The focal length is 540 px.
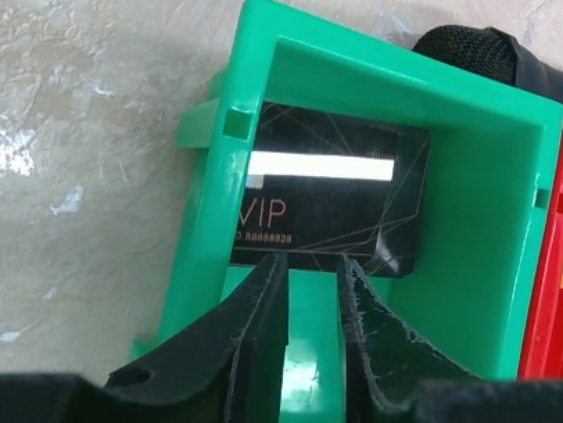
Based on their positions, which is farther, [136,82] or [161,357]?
[136,82]

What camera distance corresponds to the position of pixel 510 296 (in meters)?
0.181

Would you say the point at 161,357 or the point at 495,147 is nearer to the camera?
the point at 161,357

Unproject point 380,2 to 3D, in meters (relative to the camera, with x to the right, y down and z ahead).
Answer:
(0.046, -0.096, 0.240)

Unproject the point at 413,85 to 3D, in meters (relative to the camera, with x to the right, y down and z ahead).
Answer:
(0.041, -0.039, 0.163)

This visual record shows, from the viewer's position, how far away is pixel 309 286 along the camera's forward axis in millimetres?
238

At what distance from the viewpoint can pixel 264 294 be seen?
11.2 cm

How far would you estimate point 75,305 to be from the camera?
0.694ft

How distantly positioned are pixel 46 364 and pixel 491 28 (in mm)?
223

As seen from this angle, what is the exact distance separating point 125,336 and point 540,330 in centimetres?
15.4

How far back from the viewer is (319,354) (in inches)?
9.59

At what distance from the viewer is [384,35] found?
0.795 ft

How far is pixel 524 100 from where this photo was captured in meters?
0.175

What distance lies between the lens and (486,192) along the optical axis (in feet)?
0.654

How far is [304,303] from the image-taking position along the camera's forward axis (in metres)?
0.238

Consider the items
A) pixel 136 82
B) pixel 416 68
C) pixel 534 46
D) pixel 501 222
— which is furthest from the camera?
pixel 534 46

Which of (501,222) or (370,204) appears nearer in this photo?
(501,222)

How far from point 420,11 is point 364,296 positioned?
7.25 inches

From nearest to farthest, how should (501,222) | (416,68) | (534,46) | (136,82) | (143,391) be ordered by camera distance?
(143,391) → (416,68) → (501,222) → (136,82) → (534,46)

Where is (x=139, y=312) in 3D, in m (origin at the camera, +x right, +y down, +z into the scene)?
(-0.054, 0.039, 0.219)

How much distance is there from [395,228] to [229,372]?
0.504 ft

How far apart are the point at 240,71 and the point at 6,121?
0.102 metres

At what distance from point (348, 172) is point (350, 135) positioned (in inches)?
0.58
